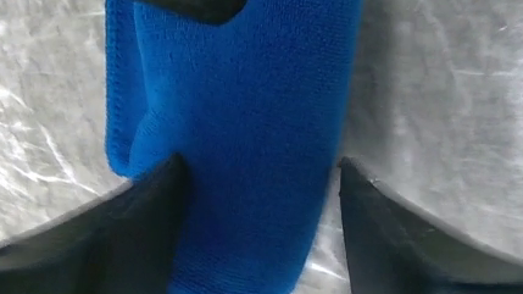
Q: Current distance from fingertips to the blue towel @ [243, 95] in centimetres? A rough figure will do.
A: 3 centimeters
